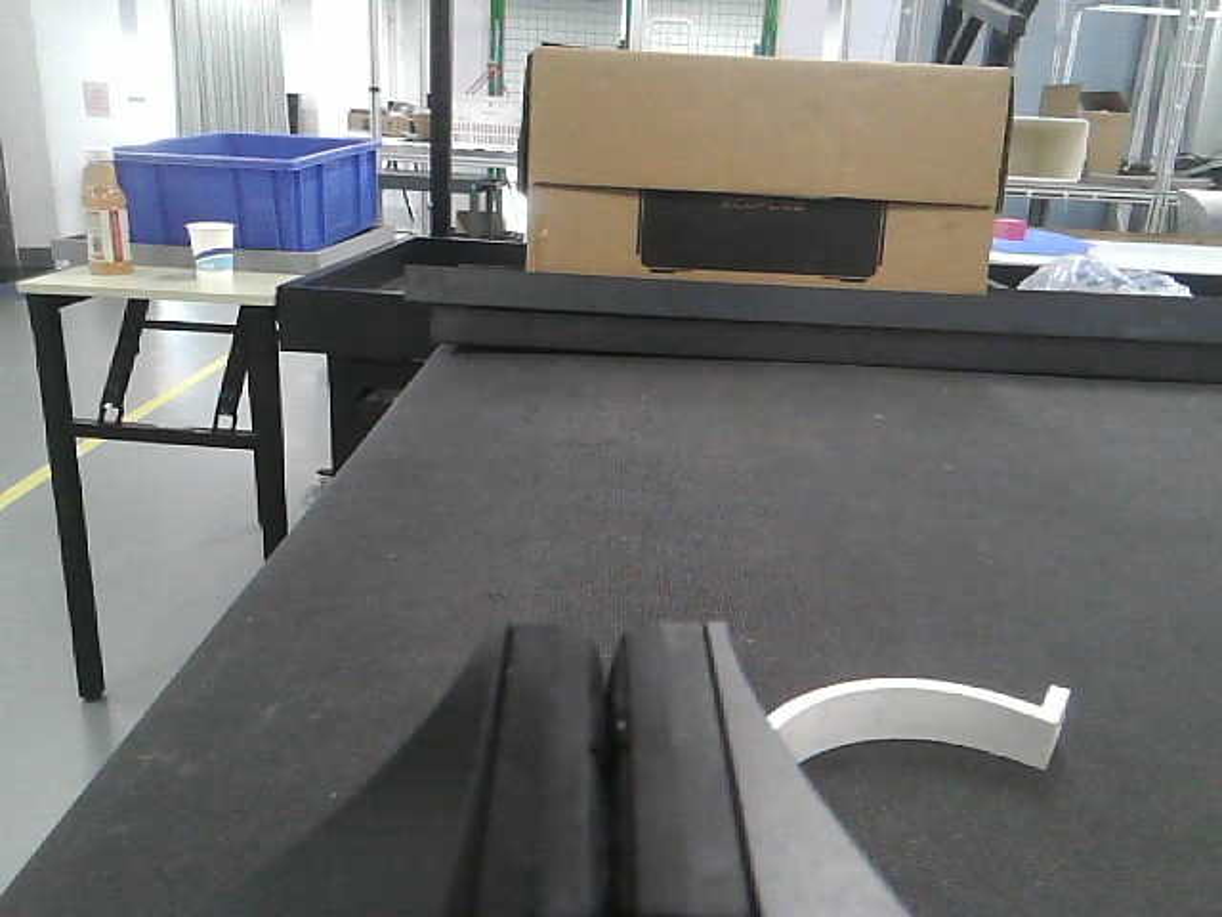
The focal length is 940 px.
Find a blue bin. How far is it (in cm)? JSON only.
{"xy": [251, 188], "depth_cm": 149.2}
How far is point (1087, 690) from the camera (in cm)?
41.5
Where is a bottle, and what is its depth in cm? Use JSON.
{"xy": [107, 213], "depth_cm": 141.0}
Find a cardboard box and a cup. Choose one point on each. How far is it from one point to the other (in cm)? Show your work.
Cardboard box: pixel (764, 172), depth ≈ 91.4 cm
Cup: pixel (212, 247), depth ≈ 142.1 cm
Difference in the image plane ≈ 73.3 cm
Depth difference = 142.1 − 91.4 = 50.7 cm
Straight-line distance = √(difference in the image plane² + depth difference²) = √(73.3² + 50.7²) = 89.1 cm
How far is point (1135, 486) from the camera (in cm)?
65.9
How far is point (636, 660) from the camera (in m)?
0.10
